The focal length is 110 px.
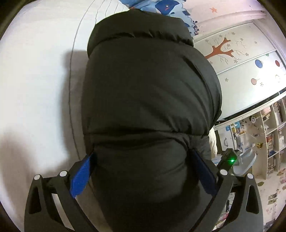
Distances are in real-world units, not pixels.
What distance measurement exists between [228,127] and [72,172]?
1.77 m

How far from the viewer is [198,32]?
3.760ft

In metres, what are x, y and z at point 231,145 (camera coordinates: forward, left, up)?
(1.215, -1.296, -0.376)

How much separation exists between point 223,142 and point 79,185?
178.0 cm

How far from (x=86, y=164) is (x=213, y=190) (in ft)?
0.33

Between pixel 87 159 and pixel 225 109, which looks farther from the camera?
pixel 225 109

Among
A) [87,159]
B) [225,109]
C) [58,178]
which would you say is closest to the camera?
[58,178]

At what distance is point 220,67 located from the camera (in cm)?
125.0

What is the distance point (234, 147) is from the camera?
3.848 ft

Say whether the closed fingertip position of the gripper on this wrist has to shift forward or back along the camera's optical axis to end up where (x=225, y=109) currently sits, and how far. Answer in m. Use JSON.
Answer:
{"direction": "forward", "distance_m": 1.124}

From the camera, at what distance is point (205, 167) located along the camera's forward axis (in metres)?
0.07

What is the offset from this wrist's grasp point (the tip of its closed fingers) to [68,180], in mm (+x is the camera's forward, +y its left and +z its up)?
(-73, 54, -10)

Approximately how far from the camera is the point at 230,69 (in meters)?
1.15

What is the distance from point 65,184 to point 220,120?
1.73 metres

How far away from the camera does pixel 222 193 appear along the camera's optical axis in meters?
0.04

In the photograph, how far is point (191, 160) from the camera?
93mm

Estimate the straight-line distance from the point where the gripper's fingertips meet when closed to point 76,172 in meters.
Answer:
0.08

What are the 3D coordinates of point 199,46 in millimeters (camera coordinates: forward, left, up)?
(1402, -959, 1263)

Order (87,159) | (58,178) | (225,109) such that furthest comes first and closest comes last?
(225,109), (87,159), (58,178)

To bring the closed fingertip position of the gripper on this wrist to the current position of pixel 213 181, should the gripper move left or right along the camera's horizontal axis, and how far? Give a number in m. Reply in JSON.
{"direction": "right", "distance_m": 0.050}

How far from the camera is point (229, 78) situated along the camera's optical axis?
3.878ft

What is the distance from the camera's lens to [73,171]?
67 mm

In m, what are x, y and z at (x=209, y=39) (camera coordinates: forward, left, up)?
(1.255, -1.129, 1.365)

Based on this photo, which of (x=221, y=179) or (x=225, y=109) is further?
(x=225, y=109)

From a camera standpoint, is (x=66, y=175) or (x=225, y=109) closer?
(x=66, y=175)

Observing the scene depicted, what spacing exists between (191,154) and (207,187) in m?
0.04
